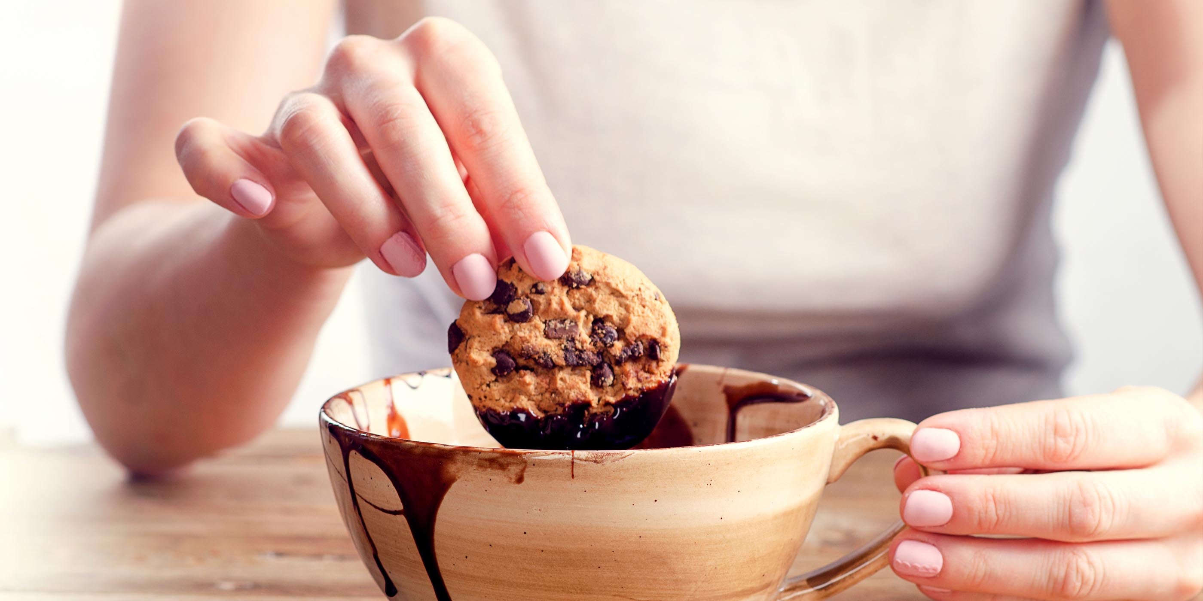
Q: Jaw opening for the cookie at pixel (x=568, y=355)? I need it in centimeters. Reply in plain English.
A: Somewhere near 5.9 cm.
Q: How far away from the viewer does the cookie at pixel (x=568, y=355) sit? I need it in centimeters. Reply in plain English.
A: Maybe 31.5 cm.
